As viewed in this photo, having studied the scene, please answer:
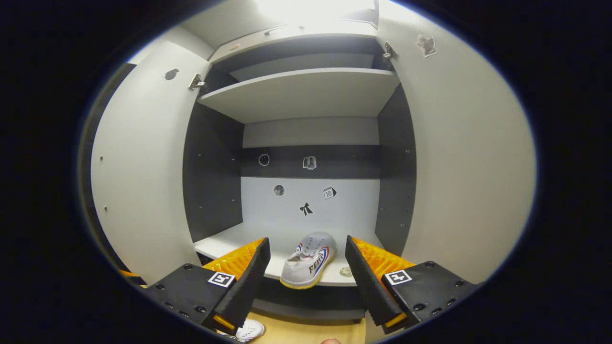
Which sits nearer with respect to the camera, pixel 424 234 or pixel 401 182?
pixel 424 234

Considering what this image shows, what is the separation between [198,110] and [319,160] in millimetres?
401

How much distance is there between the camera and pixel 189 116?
268mm

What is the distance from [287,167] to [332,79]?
12.93 inches

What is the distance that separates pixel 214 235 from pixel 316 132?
0.49m

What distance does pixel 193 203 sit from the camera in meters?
0.31

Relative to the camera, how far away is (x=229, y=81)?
0.38 m

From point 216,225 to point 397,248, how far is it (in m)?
0.48

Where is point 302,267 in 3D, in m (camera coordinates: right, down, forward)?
(-0.007, 0.157, 0.193)

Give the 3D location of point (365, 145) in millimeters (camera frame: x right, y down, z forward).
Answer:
(183, -106, 449)

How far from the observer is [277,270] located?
0.25 m

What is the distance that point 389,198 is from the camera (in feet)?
1.13

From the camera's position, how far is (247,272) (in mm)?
79

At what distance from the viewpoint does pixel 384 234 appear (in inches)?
13.96

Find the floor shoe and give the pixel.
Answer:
[249,329]

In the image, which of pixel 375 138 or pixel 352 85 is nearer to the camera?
pixel 352 85

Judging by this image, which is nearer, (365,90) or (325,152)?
(365,90)

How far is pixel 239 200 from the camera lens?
513mm
